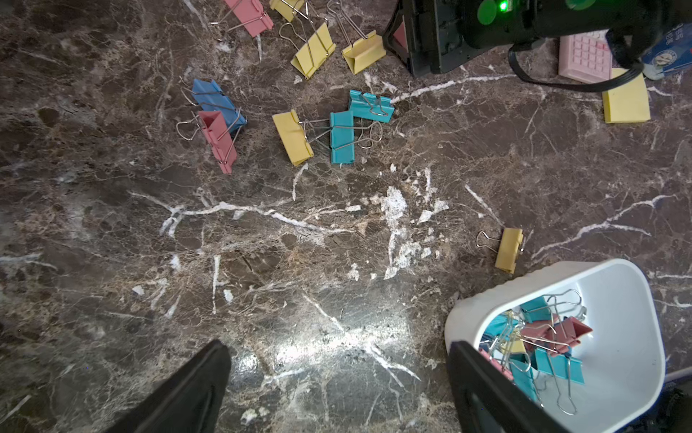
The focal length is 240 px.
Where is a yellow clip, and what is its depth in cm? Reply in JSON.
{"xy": [292, 132], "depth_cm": 25.5}
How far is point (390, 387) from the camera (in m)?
0.281
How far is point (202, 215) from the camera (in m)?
0.250
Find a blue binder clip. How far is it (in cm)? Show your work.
Location: (371, 107)
Edge pixels: (349, 102), (393, 111)
Apparent span = sqrt((393 - 349)^2 + (111 - 102)^2) = 45 px
Real span: about 5.3 cm
Distance from the camera = focal length * real span / apparent span = 240 * 5.3 / 45 = 28.3 cm
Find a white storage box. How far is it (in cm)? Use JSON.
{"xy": [621, 352], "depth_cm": 30.9}
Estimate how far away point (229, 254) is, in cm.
25.4
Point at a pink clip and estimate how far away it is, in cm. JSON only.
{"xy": [214, 130], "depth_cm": 21.5}
